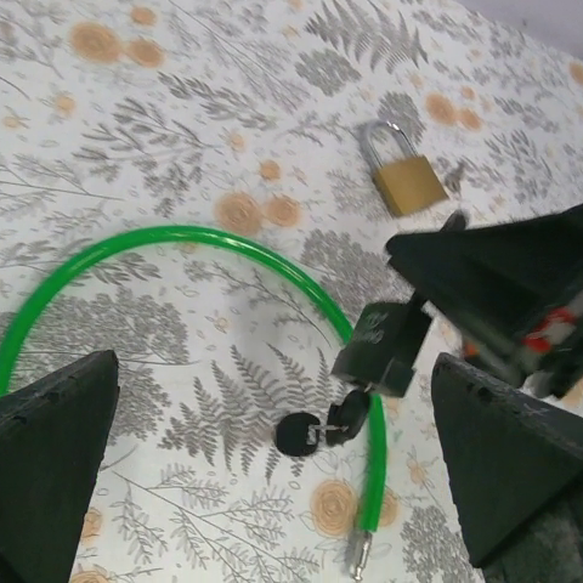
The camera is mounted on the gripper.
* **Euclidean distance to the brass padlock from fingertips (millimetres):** 390
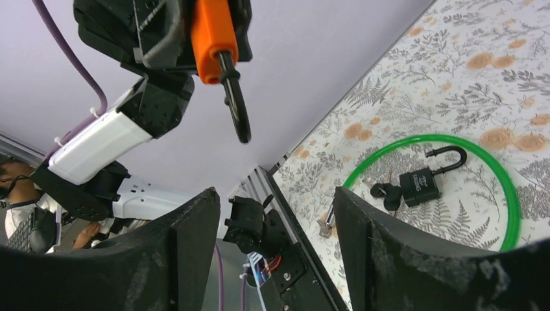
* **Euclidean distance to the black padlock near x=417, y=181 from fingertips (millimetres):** 357
